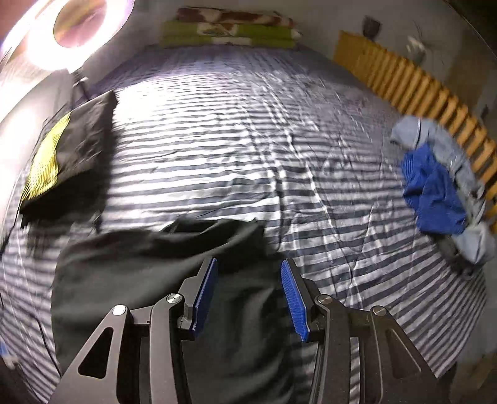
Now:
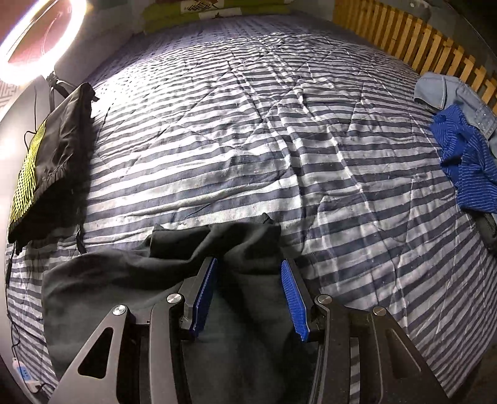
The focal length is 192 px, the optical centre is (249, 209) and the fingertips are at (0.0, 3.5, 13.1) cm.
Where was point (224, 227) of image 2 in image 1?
[227, 221]
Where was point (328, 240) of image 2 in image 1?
[298, 244]
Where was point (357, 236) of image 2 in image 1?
[320, 243]
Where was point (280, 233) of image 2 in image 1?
[263, 235]
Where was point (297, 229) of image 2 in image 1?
[276, 233]
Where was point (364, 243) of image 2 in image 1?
[326, 249]
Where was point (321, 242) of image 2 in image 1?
[293, 244]
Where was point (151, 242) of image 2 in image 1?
[175, 223]
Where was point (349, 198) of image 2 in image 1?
[316, 216]
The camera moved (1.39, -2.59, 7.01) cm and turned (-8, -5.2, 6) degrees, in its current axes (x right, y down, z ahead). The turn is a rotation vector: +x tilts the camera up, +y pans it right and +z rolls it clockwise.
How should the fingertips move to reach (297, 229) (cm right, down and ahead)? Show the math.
Match in image 1: (276, 233)
Lens distortion: small
Corrected for the turn = (276, 233) rotated by (8, 5.2, -6) degrees = (295, 202)
Parallax in y = 202 − 229 = -27 px
Pixels from centre = 202 − 209 = -7 px
Depth = (focal length × move down − pixels from centre × move ahead) ÷ parallax = (192 × (-2.59) − (-7) × 7.01) ÷ (-27) = (-497.28 − (-49.07)) ÷ (-27) = -448.21 ÷ (-27) = 16.6 cm
Right of the camera ≈ 4.3 cm
Down from the camera ≈ 1.7 cm
Offset = (right, down, depth) − fingertips = (4.3, 1.7, 16.6) − (0.0, 3.5, 13.1) = (4.3, -1.8, 3.5) cm
Between the fingers? no
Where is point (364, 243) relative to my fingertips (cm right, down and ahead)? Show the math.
Match in image 1: (326, 249)
Lens distortion: too large to triangulate
Estimated depth ≈ 15.4 cm
Right of the camera ≈ 10.8 cm
Down from the camera ≈ 3.1 cm
Offset = (right, down, depth) − fingertips = (10.8, 3.1, 15.4) − (0.0, 3.5, 13.1) = (10.8, -0.4, 2.3) cm
Between the fingers? no
